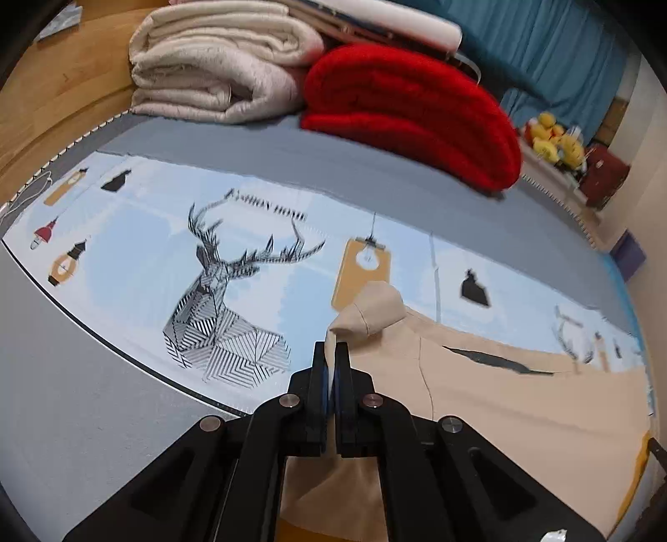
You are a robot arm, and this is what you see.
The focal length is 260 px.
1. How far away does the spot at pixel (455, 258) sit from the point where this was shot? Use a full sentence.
Seen from the camera, the spot at pixel (455, 258) lies at a depth of 13.9in.
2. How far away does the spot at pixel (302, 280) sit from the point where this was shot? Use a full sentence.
Seen from the camera, the spot at pixel (302, 280) lies at a depth of 10.6in.
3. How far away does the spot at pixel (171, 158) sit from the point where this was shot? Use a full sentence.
Seen from the camera, the spot at pixel (171, 158) lies at a depth of 14.5in.
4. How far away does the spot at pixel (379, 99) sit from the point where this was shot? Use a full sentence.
Seen from the camera, the spot at pixel (379, 99) lies at a depth of 17.0in.
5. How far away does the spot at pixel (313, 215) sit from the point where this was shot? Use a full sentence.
Seen from the camera, the spot at pixel (313, 215) lies at a depth of 13.3in.
